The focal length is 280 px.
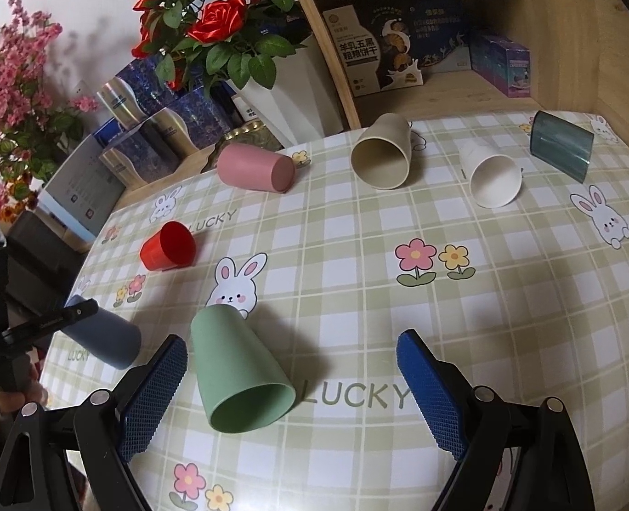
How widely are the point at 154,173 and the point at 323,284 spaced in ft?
2.167

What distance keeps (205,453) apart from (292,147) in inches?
17.84

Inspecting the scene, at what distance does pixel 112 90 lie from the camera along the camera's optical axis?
0.503 meters

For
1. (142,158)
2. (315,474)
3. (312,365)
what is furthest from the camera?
(142,158)

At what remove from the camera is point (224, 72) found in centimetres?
34.4

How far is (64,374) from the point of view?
330mm

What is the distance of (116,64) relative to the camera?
1.890ft

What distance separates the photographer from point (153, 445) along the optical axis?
0.220m

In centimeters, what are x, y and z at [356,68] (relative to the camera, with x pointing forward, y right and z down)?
(52.1, 10.1, -41.0)

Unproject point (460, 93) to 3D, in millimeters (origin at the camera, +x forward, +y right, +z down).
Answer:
(476, 319, -345)

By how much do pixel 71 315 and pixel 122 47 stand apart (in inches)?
33.23

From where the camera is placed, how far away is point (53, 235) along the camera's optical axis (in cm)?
60.7

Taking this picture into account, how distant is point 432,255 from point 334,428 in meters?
0.181

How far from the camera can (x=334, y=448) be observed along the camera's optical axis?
185 millimetres

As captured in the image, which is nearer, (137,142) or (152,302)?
(152,302)

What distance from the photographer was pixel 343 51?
0.490 m

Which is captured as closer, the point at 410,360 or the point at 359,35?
the point at 410,360

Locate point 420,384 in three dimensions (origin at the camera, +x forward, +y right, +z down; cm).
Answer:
(9.2, 4.0, 4.7)

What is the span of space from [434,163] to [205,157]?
0.556m

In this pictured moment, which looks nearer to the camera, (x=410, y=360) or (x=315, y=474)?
(x=410, y=360)

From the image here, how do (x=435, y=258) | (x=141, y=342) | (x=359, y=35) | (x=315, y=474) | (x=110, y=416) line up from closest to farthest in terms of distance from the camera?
1. (x=110, y=416)
2. (x=315, y=474)
3. (x=435, y=258)
4. (x=141, y=342)
5. (x=359, y=35)

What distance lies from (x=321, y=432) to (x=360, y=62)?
0.649m

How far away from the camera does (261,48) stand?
10.77 inches
